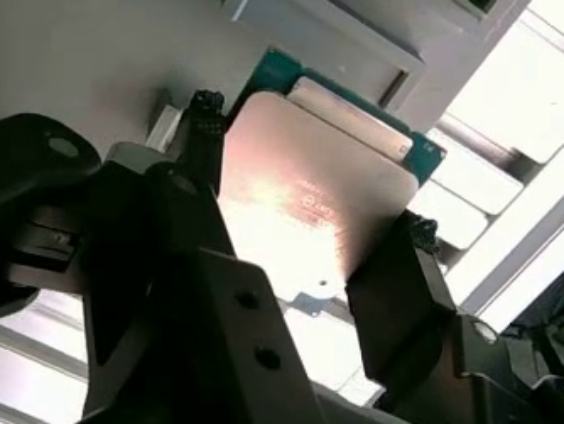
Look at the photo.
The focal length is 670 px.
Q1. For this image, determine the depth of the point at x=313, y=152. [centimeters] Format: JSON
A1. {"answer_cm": 13.9}

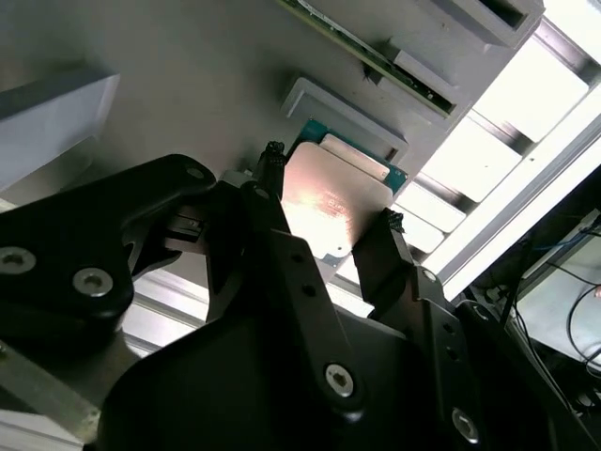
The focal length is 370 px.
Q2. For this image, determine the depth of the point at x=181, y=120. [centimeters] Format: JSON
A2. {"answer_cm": 17.2}

